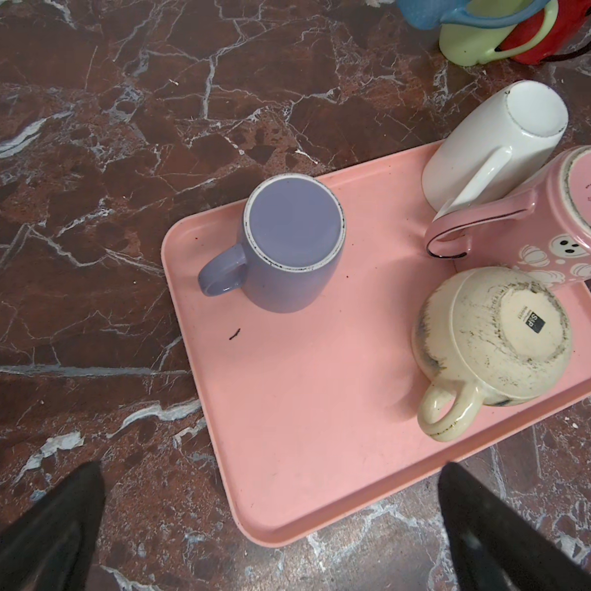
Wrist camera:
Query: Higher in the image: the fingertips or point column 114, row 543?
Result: In the image, the fingertips appear higher than point column 114, row 543.
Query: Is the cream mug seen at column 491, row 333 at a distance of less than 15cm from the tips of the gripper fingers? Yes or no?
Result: No.
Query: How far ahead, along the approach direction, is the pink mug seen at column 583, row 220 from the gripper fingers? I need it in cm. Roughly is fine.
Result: Roughly 15cm ahead of the tips.
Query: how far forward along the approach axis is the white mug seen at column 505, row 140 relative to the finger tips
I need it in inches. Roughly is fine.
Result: 9in more.
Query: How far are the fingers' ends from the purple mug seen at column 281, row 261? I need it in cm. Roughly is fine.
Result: About 15cm from the purple mug seen at column 281, row 261.
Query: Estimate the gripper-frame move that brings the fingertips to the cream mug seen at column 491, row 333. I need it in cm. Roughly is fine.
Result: Go 15cm right, 4cm down and 13cm forward.
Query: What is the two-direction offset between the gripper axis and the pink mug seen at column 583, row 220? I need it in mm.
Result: Move the gripper 208mm right and 30mm up.
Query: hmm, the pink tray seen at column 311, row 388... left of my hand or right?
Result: For the pink tray seen at column 311, row 388, it's right.
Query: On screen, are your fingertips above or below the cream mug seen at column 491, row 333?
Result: In the image, the fingertips are below the cream mug seen at column 491, row 333.
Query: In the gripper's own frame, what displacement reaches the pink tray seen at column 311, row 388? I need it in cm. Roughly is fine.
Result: Shift 3cm right, 11cm down and 16cm forward.
